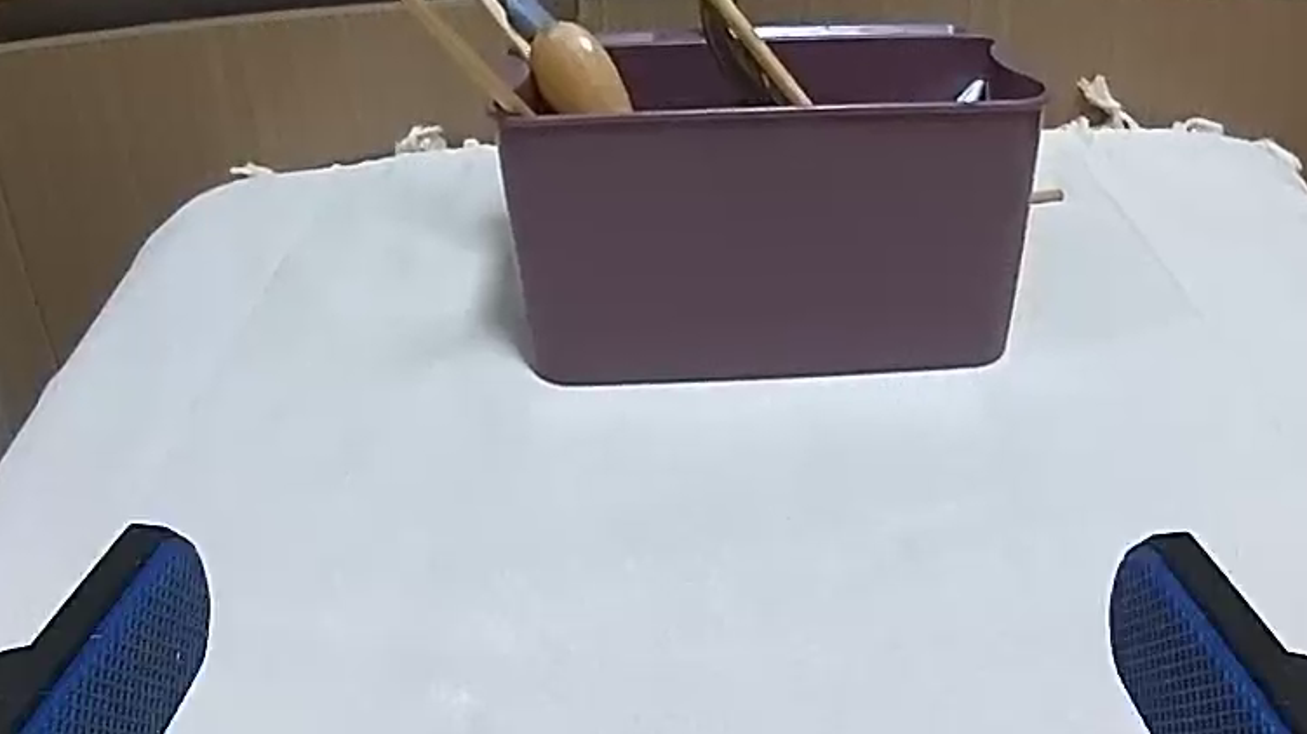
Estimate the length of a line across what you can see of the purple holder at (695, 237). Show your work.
True span ≈ 17.7 cm
Edge pixels: (508, 215), (1031, 192)
Span in the image = √((1031 - 508)² + (215 - 192)²) = 524 px
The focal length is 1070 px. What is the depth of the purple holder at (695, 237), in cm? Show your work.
Depth = focal length · true span / span in the image = 1070 · 17.7 / 524 = 36.1 cm
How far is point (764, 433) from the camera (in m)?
0.353
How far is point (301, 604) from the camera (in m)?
0.286
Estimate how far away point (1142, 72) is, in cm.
53.0
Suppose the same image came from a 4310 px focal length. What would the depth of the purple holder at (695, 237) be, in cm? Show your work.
Depth = focal length · true span / span in the image = 4310 · 17.7 / 524 = 145.6 cm
